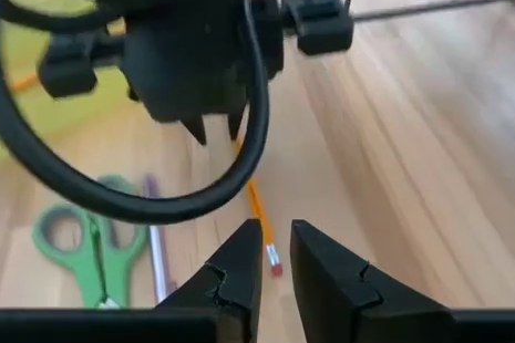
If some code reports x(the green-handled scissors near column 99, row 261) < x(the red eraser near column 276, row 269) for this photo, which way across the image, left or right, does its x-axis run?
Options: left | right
right

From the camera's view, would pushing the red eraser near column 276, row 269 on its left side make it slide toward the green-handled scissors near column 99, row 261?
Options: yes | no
no

